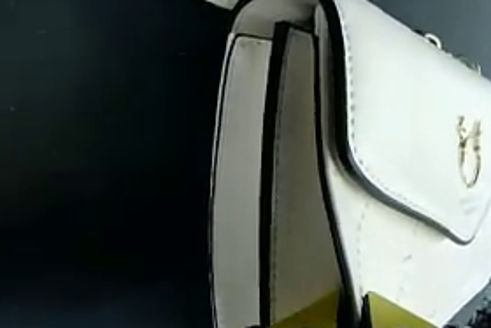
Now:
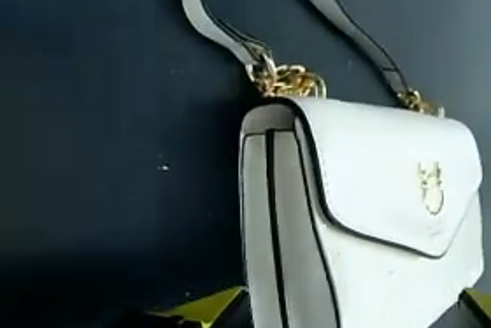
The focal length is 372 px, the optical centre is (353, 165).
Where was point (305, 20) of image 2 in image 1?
hidden
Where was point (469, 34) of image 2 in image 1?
out of view
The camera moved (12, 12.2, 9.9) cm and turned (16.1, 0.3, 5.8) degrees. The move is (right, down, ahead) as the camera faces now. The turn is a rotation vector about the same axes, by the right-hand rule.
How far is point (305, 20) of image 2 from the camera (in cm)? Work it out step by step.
In image 1: hidden, so can't triangulate
Depth: about 21.7 cm
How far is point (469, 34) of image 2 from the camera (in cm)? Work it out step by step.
In image 1: out of view, so can't triangulate
Depth: about 47.8 cm
